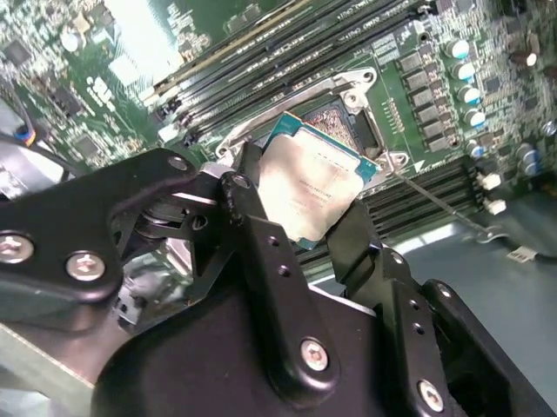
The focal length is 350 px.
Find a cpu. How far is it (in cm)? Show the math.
Pixel: (312, 178)
Edges: (260, 158), (346, 209)
Size in the image = √((346 - 260)² + (209 - 158)²) = 100 px
True size ≈ 4.3 cm
Distance from the camera = focal length · true size / size in the image = 350 · 4.3 / 100 = 15.1 cm
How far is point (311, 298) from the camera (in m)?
0.077
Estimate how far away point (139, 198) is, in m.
0.088
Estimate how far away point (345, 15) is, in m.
0.170
